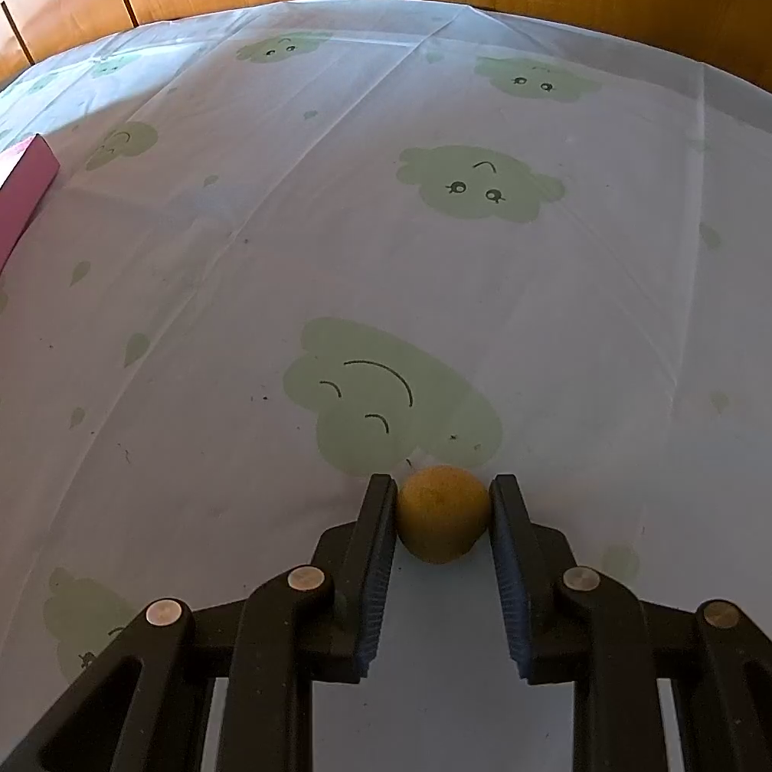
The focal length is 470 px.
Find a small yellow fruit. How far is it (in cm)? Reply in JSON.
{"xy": [441, 501], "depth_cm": 10.8}
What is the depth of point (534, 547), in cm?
8.9
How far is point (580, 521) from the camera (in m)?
0.12
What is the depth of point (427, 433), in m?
0.13
